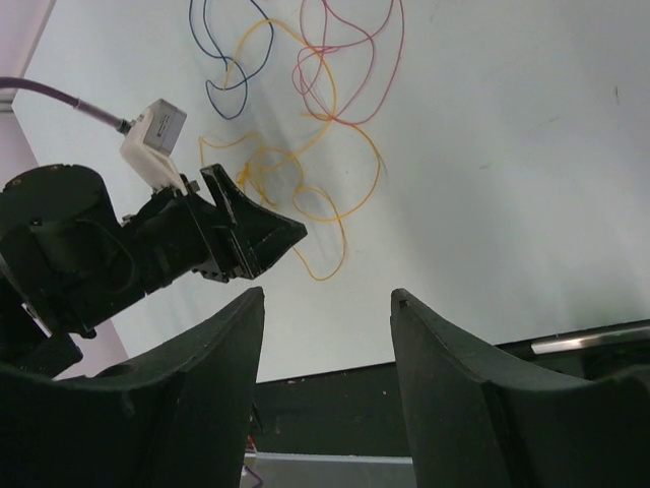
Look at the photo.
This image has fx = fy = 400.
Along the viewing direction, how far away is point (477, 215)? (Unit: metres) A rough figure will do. around 0.36 metres
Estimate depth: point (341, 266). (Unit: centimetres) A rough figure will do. around 47 centimetres
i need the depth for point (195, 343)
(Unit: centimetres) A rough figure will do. around 9 centimetres
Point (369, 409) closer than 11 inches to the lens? nope
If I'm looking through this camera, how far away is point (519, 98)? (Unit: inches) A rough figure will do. around 13 inches
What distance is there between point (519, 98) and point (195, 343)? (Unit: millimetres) around 327 millimetres
